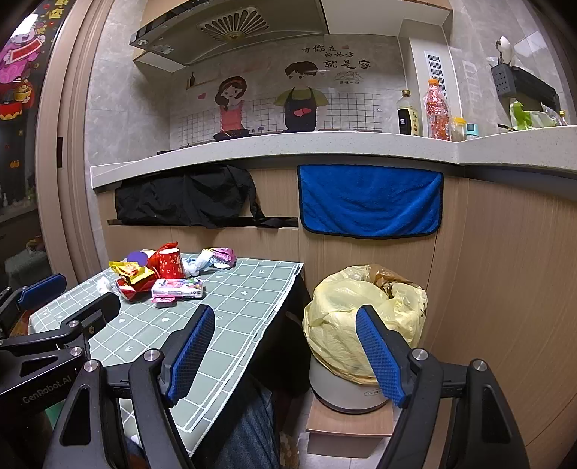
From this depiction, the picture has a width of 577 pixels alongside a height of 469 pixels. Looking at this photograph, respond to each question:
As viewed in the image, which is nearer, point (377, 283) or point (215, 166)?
point (377, 283)

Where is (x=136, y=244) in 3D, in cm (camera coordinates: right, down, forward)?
(-61.6, 3.1, 78.7)

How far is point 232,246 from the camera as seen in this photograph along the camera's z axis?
661 millimetres

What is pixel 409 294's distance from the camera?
390 mm

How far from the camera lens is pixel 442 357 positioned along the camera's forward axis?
1.442 feet

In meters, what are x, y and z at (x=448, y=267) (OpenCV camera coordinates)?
(0.422, 0.080, 0.494)

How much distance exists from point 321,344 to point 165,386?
38.9cm

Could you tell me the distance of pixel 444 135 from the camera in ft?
1.972

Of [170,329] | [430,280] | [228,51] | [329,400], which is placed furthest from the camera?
[228,51]

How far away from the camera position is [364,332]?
10.2cm

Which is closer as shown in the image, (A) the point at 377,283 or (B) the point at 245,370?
(B) the point at 245,370

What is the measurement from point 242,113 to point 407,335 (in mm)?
1222

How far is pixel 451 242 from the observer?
48.7 cm

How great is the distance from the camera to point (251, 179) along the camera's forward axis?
0.579m

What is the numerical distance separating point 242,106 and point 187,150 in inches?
26.78

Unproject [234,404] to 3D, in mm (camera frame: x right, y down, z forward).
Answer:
(-74, 232, 247)

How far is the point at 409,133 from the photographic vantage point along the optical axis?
72.6cm

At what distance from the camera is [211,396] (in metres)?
0.221

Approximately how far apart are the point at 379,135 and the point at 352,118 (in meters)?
0.625

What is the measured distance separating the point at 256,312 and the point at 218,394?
188 mm

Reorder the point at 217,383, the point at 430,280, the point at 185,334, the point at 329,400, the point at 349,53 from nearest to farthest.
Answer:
the point at 185,334 → the point at 217,383 → the point at 329,400 → the point at 430,280 → the point at 349,53

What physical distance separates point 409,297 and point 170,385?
42.5 cm

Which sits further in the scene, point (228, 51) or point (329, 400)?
point (228, 51)
